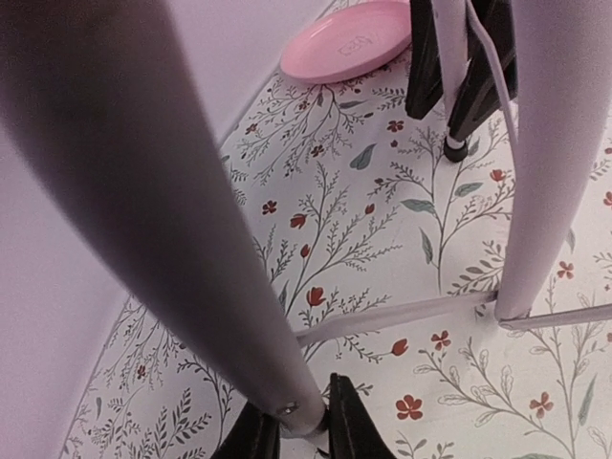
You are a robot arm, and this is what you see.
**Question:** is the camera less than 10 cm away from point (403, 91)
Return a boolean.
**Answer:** False

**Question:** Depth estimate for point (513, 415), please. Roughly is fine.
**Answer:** 13 cm.

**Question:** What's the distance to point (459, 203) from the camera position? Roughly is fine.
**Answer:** 22 cm.

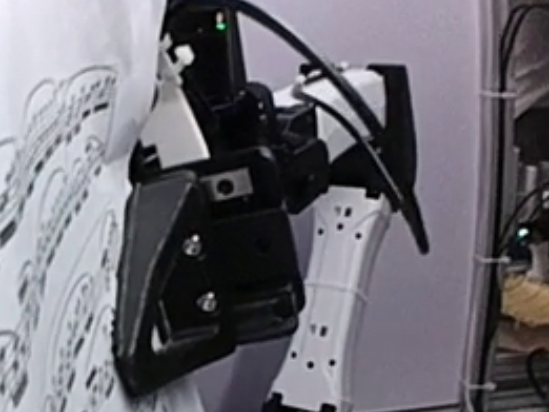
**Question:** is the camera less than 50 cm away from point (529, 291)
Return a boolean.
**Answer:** False

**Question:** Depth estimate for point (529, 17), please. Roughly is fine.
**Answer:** 73 cm.

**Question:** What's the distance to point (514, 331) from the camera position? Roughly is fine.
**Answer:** 96 cm.

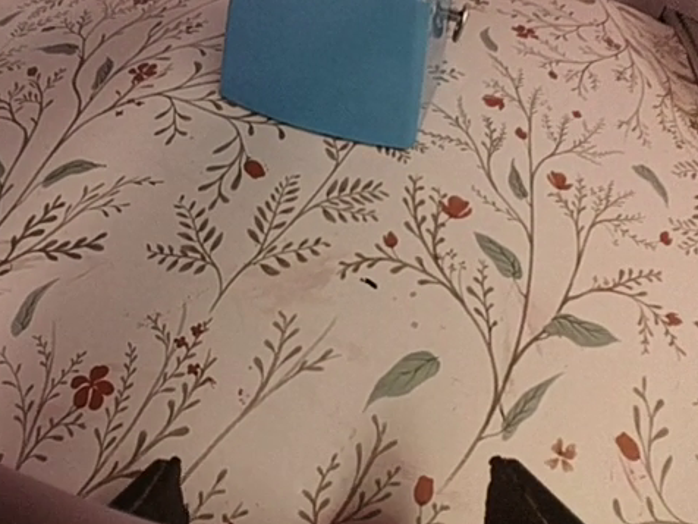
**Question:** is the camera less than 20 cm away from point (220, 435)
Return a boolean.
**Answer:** True

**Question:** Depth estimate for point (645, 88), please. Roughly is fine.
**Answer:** 27 cm.

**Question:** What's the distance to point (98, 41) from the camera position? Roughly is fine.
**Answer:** 24 cm.

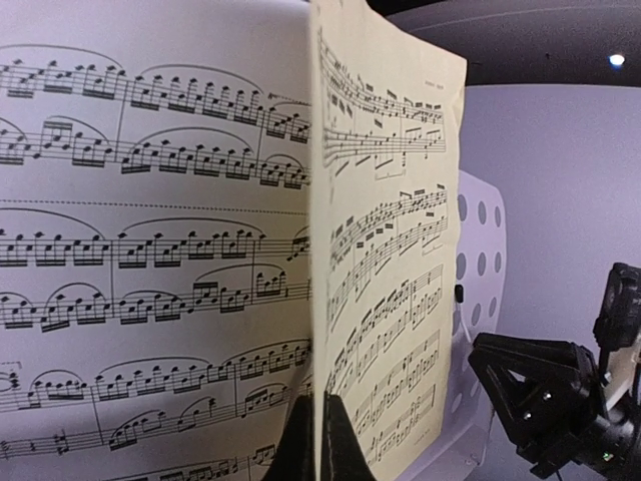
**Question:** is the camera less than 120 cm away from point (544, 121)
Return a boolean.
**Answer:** True

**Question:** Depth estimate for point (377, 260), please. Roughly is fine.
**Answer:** 15 cm.

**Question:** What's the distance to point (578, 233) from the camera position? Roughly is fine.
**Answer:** 51 cm.

